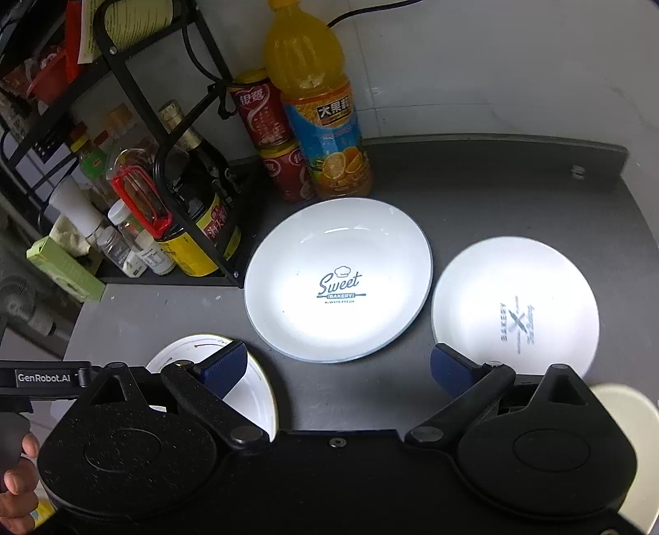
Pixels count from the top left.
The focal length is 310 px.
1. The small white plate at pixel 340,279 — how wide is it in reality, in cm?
19.4 cm
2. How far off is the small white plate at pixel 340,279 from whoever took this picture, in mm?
335 mm
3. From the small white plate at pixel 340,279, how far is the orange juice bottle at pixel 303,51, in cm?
24.1 cm
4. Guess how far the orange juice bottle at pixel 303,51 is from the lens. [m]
0.229 m
